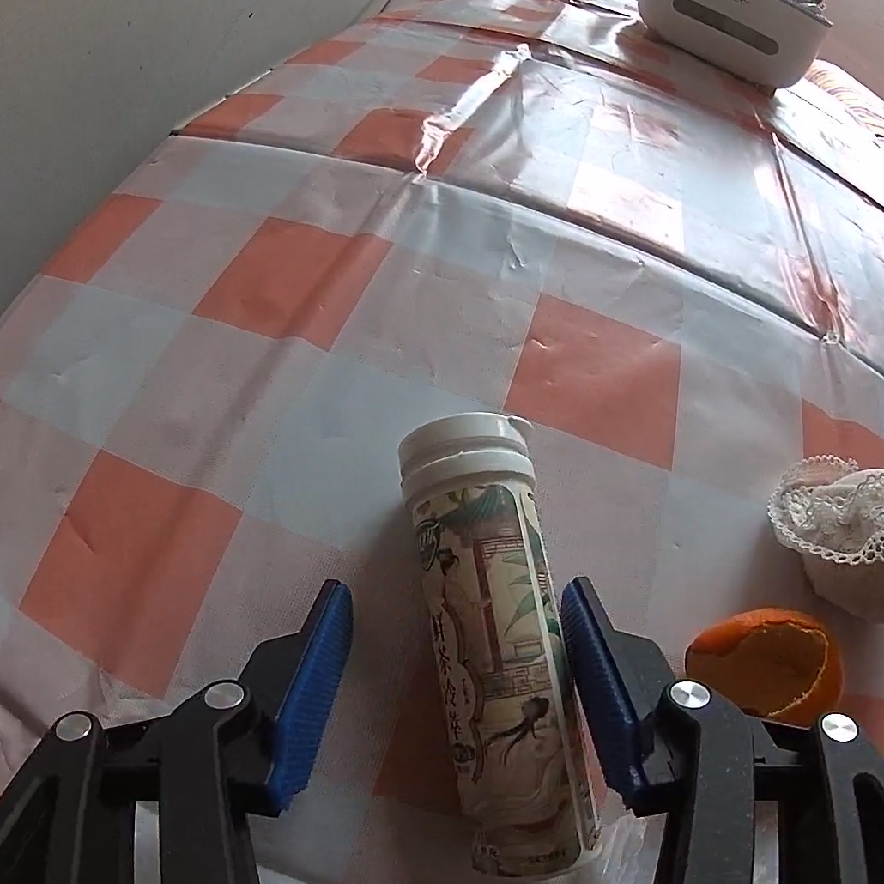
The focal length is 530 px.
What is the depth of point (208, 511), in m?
0.133
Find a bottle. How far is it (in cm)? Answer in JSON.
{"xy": [504, 642], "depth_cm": 9.8}
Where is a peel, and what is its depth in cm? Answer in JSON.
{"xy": [769, 663], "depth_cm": 10.6}
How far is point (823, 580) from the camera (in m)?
0.127
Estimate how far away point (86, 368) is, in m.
0.147
